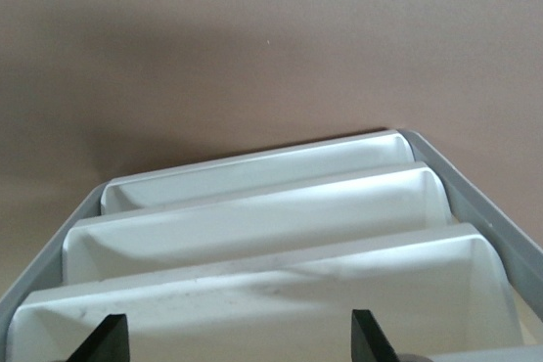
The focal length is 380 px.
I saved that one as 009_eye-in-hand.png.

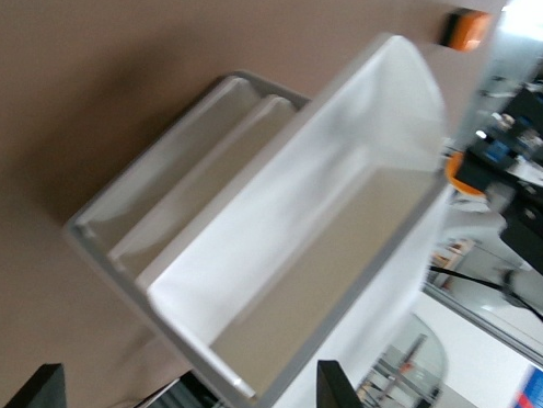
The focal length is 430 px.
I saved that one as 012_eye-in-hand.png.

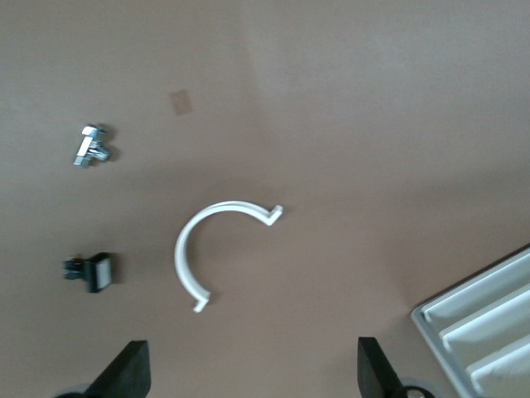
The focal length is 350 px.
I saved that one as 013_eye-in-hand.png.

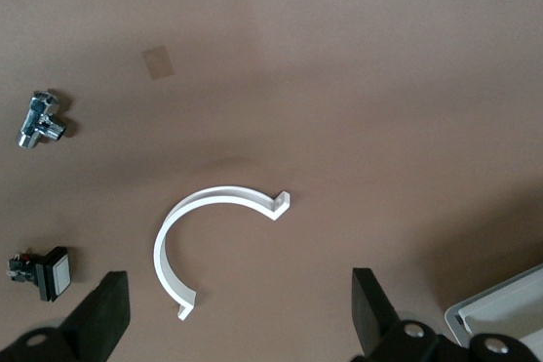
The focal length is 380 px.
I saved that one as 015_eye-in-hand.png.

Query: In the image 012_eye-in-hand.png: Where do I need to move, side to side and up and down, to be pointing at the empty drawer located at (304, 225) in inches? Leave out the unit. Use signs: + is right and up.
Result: 3.5, 1.0
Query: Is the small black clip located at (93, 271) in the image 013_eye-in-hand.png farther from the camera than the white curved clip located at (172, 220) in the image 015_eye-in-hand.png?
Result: Yes
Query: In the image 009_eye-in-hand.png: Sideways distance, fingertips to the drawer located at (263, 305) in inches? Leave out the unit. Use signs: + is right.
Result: 0.4
